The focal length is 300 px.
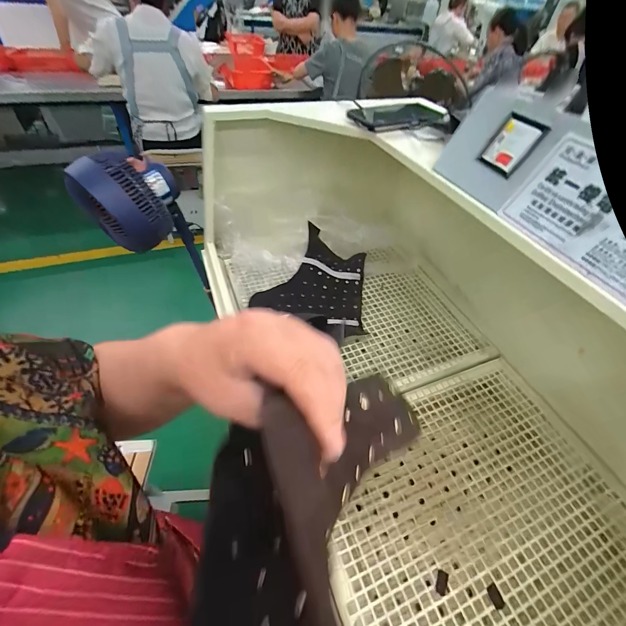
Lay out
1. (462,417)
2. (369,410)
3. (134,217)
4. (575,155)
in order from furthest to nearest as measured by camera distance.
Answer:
(134,217) > (462,417) > (575,155) > (369,410)

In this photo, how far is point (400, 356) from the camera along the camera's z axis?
56.8 cm

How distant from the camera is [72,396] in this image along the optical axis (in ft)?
0.672

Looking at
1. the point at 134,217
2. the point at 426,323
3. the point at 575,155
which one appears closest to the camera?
the point at 575,155

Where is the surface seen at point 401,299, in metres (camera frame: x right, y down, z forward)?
(0.193, -0.030, 0.664)

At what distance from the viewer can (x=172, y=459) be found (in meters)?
0.556

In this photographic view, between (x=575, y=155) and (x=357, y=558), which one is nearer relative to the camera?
(x=575, y=155)

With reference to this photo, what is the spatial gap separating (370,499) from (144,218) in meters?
0.751

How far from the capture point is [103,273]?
175.2 centimetres

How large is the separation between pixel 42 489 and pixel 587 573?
1.866ft

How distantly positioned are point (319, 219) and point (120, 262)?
151.6 cm

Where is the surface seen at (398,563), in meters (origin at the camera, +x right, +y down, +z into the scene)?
(0.103, 0.301, 0.364)

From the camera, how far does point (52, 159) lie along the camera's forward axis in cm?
187.2

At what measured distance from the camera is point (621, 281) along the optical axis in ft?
0.845

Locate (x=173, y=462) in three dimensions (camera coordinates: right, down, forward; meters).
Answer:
(-0.255, 0.275, 0.557)

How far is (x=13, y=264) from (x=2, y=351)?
2.034 m

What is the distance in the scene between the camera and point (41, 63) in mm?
1512

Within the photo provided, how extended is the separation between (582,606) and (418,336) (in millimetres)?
400

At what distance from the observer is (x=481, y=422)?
0.488 m

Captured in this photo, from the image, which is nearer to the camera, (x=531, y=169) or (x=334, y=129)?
(x=531, y=169)

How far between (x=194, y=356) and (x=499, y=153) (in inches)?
15.44

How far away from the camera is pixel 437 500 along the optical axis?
407 mm

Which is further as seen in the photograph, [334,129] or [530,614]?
[334,129]
